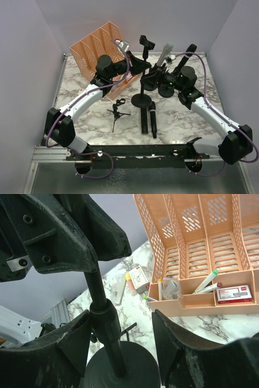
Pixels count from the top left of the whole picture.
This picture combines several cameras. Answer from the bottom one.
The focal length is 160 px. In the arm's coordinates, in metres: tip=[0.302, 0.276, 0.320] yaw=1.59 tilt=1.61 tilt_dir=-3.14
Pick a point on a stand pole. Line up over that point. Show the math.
Stand pole: pixel (106, 319)
Spot straight below the gripper: (124, 312)
Gap right in the image ≈ -0.008 m
Gap up in the image ≈ -0.015 m
Image right, in the arm's axes = (cos(yaw), sin(yaw)) = (cos(1.59), sin(1.59)) = (-0.019, 1.000)
Image up, in the arm's axes = (-sin(yaw), cos(yaw)) = (-1.000, -0.019)
Move = gap right · image right + gap up · image up = -0.008 · (-0.019, 1.000) + (-0.015) · (-1.000, -0.019) = (0.015, -0.008) m
New position = tip + move = (0.302, 0.276) + (0.015, -0.008) = (0.317, 0.268) m
Distance to move = √(0.015² + (-0.008)²) = 0.017 m
Lined up already (within 0.02 m)? 0.017 < 0.02, so yes
